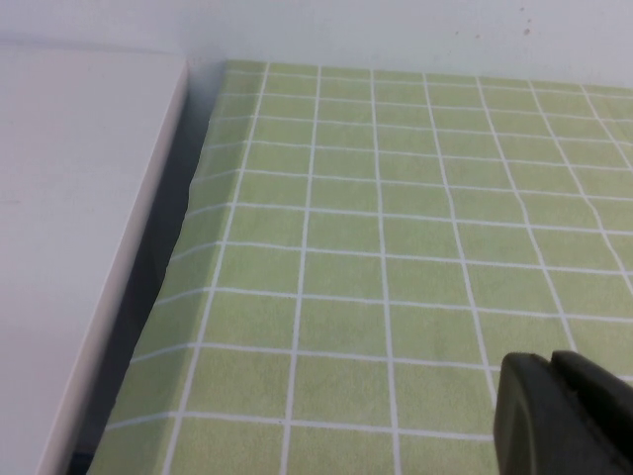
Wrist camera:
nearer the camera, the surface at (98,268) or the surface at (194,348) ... the surface at (194,348)
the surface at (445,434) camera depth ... 27.6 cm
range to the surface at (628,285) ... 36.5 cm
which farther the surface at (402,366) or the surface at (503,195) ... the surface at (503,195)
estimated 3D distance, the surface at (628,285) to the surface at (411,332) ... 14.6 cm
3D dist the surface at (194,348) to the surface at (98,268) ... 8.9 cm
